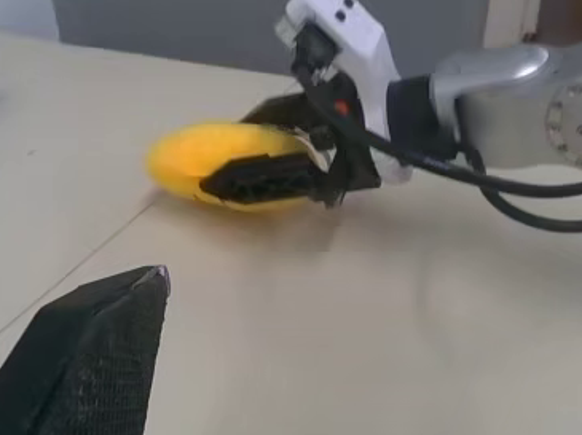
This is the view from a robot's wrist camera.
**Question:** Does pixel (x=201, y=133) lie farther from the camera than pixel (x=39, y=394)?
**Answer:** yes

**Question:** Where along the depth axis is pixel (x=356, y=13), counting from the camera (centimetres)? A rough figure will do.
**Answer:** 31cm

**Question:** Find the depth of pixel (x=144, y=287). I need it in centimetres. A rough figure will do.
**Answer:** 9cm

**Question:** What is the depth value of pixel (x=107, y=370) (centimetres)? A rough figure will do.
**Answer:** 8cm

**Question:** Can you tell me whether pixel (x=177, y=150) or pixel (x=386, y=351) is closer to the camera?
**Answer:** pixel (x=386, y=351)

